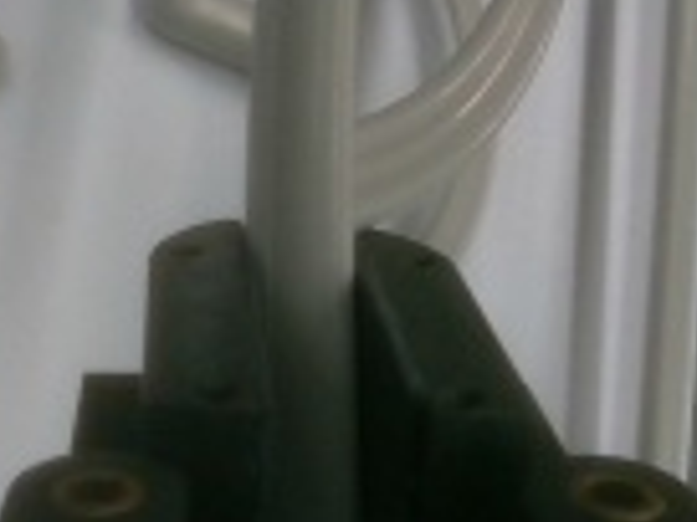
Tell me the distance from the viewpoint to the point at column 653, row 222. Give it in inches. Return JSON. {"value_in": 11.2}
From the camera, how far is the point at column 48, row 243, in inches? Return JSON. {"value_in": 7.3}
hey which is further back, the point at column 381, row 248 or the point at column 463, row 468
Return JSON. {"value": "point at column 381, row 248"}
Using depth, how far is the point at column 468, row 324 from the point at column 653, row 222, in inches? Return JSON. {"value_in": 8.1}
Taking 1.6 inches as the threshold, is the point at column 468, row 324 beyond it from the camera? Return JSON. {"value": true}
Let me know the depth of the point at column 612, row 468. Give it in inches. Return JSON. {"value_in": 3.0}
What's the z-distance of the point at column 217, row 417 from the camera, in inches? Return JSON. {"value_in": 3.0}
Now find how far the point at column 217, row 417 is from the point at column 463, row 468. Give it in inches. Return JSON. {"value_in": 0.7}
